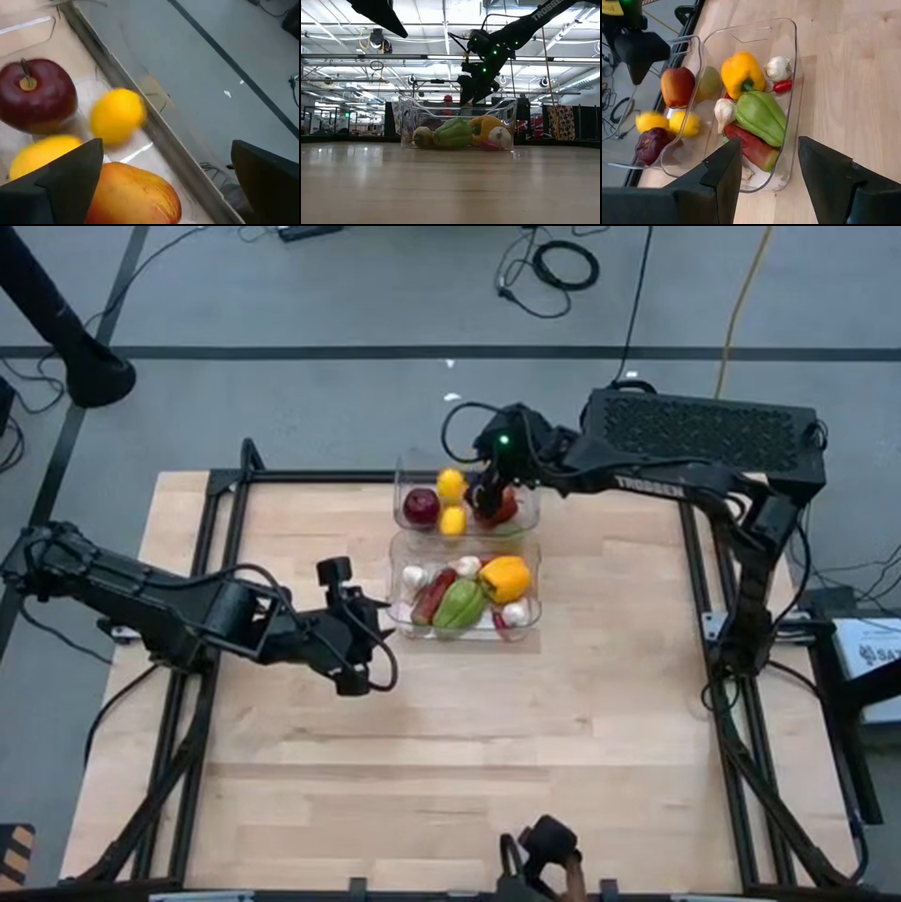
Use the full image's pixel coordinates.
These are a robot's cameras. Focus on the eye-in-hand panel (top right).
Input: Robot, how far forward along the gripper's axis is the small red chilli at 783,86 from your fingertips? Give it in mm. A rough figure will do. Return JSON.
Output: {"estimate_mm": 266}
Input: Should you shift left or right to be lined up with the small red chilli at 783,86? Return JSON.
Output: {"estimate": "right"}
